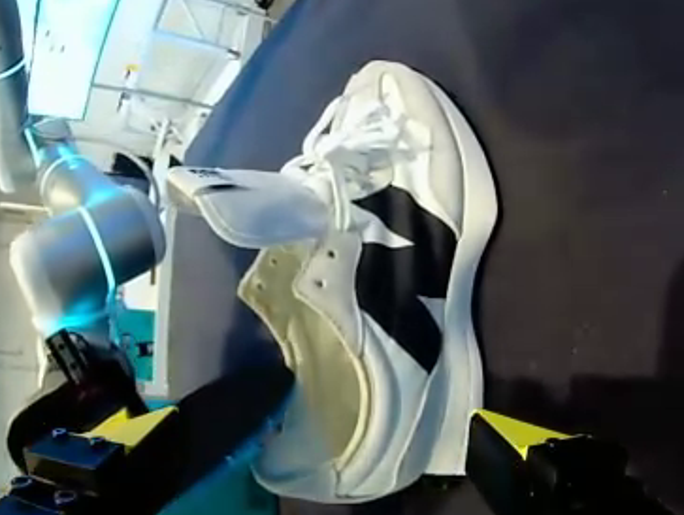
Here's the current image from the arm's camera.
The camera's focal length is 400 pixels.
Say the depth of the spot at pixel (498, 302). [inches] 8.5
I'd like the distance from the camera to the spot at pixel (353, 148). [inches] 8.3
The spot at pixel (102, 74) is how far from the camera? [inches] 129.7
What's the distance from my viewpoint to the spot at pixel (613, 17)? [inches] 6.2
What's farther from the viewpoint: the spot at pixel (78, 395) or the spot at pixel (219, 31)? spot at pixel (219, 31)
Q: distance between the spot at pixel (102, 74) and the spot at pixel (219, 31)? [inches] 56.5
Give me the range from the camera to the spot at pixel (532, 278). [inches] 7.9
